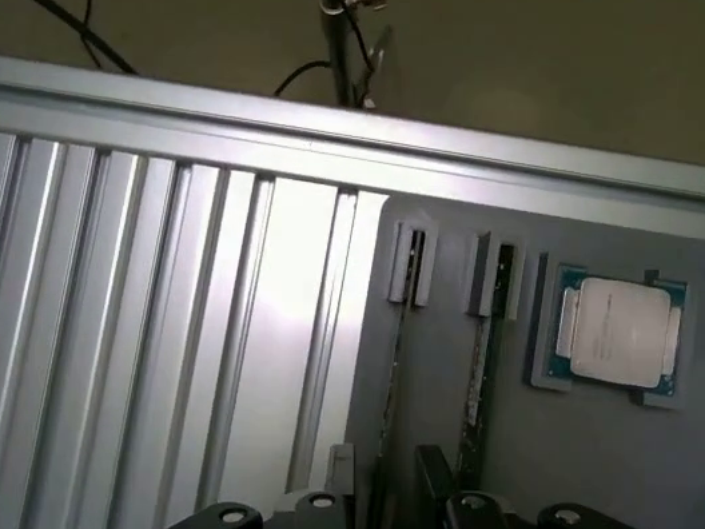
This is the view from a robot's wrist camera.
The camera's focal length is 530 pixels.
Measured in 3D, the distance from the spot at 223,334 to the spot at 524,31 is 1122 mm.
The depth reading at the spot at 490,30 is 1131 mm.
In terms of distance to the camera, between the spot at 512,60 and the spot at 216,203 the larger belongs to the spot at 512,60.
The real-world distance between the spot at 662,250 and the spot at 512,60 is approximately 1006 mm.
